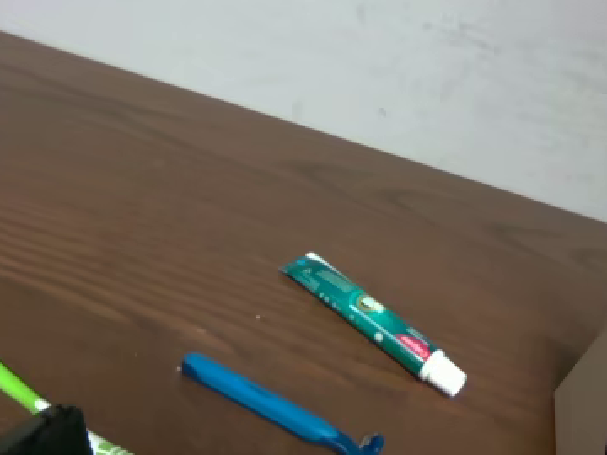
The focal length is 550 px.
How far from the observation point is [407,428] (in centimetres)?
30.7

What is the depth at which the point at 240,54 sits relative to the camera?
587 millimetres

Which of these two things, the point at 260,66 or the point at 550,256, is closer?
the point at 550,256

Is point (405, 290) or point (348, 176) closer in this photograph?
point (405, 290)

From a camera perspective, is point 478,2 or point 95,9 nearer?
point 478,2

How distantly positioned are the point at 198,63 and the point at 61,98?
0.146 metres

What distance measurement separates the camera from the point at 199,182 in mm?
467

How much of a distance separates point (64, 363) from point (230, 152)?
0.914 ft

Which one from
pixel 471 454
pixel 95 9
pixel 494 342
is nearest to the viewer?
pixel 471 454

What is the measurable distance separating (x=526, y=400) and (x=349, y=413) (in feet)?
0.423

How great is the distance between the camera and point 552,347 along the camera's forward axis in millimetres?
403

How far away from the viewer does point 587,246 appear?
0.559m

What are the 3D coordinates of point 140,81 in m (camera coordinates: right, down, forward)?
(-0.174, -0.157, 0.603)

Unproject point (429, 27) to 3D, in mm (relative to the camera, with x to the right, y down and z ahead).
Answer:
(126, -199, 542)

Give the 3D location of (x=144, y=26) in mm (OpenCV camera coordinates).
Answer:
(-166, -211, 588)

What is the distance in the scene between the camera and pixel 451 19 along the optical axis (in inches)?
21.03

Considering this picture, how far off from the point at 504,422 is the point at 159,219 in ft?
0.904

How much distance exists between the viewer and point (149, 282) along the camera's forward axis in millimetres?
355

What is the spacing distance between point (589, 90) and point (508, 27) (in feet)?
0.359

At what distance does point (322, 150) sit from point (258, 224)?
0.171 m

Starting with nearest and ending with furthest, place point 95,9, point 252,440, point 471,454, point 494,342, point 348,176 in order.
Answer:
point 252,440, point 471,454, point 494,342, point 348,176, point 95,9

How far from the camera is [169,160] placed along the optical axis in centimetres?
48.4

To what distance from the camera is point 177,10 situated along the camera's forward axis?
0.574m
